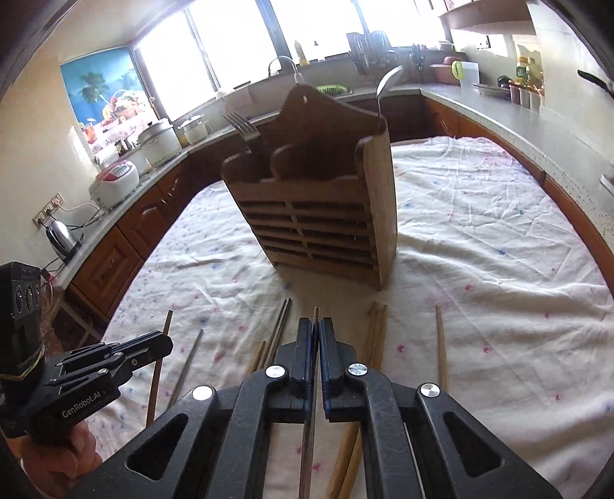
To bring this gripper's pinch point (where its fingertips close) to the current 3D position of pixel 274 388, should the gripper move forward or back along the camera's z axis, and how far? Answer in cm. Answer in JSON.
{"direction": "back", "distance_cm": 6.1}

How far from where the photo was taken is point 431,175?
31.4 centimetres

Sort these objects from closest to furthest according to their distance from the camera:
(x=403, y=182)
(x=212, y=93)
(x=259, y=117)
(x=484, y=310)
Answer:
(x=484, y=310)
(x=403, y=182)
(x=259, y=117)
(x=212, y=93)

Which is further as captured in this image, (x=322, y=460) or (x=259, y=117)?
(x=259, y=117)

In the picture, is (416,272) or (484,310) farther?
(416,272)

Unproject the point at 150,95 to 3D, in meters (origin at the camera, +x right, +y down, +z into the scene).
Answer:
(-1.459, -1.520, 1.343)

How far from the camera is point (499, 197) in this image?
0.239 metres

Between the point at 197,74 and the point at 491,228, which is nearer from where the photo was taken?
the point at 491,228

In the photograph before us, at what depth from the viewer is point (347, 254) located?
196 millimetres

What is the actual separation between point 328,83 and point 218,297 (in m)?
1.546

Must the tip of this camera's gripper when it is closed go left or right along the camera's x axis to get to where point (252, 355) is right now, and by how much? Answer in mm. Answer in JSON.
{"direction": "left", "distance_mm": 54}

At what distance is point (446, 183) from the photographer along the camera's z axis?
291 millimetres

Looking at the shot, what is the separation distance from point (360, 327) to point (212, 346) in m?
0.149

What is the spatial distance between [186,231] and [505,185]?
57.7 cm

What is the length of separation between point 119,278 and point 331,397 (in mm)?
1139

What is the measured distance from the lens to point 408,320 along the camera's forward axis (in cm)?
17.9

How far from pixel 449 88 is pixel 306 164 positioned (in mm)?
1141

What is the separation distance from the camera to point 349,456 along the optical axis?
0.117m

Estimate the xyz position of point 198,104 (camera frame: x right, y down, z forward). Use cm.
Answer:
(-96.9, -135.9, 151.5)

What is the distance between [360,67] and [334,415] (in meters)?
1.548

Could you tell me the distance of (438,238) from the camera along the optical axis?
0.737ft

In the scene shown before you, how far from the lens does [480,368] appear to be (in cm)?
12.8

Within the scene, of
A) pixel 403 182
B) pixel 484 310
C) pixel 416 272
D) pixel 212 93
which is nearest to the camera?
pixel 484 310

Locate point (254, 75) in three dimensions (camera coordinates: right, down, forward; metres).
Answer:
(-0.433, -1.419, 1.338)

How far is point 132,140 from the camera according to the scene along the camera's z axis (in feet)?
4.024

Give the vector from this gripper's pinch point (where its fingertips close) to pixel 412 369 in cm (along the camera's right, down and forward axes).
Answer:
(7.3, 4.2, 2.1)

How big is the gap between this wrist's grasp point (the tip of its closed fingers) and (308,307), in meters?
0.090
